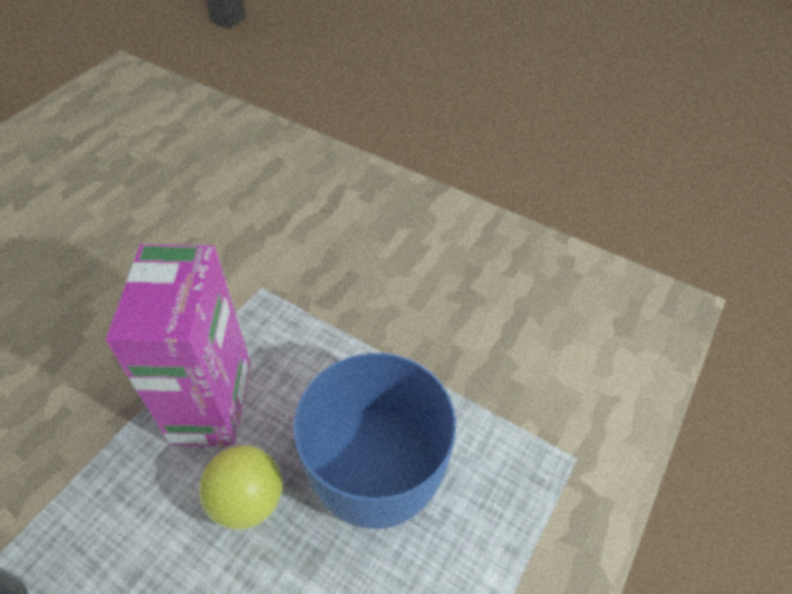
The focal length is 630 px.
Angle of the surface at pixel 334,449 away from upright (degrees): 90 deg
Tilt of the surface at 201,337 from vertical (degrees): 0 deg
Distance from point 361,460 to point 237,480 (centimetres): 10.3 centimetres
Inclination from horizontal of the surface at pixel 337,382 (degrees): 88 deg
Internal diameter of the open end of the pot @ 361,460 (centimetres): 10.6 centimetres
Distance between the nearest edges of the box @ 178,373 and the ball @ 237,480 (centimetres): 1.7 centimetres
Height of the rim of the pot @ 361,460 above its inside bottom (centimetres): 7.3 centimetres
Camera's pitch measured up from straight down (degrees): 38 deg
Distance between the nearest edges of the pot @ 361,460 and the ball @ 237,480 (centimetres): 1.7 centimetres
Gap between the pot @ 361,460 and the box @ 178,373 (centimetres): 5.7 centimetres
